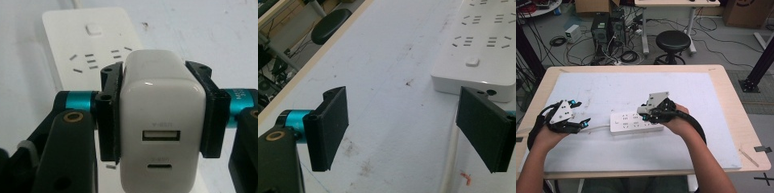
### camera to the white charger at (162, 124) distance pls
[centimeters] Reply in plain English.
Somewhere near 8.6 centimeters.

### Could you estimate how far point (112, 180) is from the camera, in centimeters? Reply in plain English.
Maybe 16.2 centimeters.

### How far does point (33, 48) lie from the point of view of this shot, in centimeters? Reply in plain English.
Point (33, 48) sits about 21.8 centimeters away.

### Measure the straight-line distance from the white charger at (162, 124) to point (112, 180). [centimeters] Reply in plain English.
Looks like 9.4 centimeters.

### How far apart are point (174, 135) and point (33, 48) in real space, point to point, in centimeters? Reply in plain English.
Somewhere around 18.2 centimeters.

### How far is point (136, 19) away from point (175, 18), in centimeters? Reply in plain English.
It's about 6.0 centimeters.

